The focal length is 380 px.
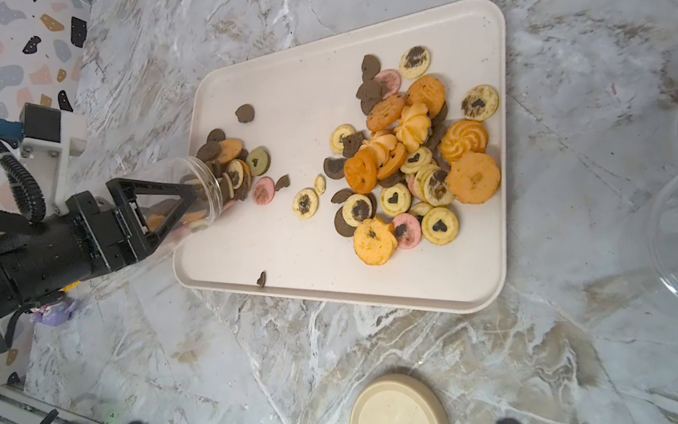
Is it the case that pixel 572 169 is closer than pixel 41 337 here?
Yes

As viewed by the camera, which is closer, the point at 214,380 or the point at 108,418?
the point at 214,380

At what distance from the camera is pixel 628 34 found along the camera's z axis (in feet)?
1.021

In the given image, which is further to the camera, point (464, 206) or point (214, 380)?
point (214, 380)

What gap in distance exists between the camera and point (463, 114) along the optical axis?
351mm

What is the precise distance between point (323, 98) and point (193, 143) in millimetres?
194

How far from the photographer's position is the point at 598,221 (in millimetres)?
293

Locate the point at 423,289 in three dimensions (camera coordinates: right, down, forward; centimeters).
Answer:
(7.4, 6.5, 33.7)

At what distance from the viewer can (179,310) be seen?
0.465 meters

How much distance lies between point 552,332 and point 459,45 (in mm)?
249

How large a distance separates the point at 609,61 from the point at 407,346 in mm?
270

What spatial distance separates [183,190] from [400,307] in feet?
0.752

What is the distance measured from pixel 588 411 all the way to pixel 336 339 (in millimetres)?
203

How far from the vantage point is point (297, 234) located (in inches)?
15.96

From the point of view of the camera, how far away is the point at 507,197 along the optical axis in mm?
325

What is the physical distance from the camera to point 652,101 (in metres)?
0.295

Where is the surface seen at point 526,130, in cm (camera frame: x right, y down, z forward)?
(15.8, -6.4, 32.9)

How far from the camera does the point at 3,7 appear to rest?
0.654 metres

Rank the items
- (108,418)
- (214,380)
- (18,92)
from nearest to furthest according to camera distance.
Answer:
(214,380) → (108,418) → (18,92)

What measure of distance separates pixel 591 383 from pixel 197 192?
36.7 cm

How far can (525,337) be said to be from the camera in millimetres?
298

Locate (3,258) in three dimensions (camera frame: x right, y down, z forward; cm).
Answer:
(-24.9, 3.3, 26.8)

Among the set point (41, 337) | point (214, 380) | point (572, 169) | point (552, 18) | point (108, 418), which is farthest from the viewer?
point (41, 337)
